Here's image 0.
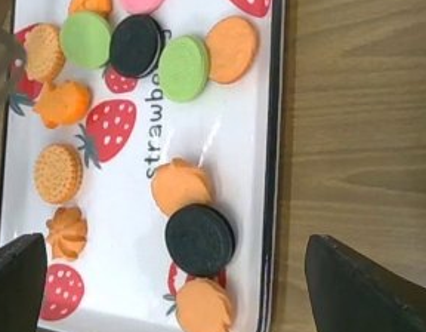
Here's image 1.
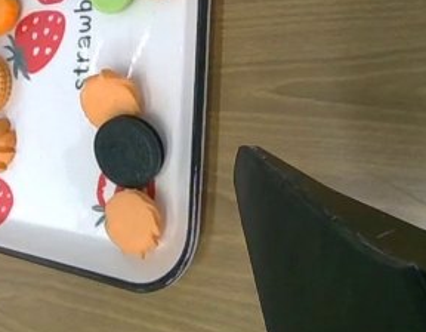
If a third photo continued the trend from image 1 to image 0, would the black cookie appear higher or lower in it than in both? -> lower
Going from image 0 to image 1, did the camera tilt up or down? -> down
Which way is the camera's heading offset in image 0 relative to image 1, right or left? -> left
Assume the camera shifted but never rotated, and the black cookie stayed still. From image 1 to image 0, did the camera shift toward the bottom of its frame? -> no
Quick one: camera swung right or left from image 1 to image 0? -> left
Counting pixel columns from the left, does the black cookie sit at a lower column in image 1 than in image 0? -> yes
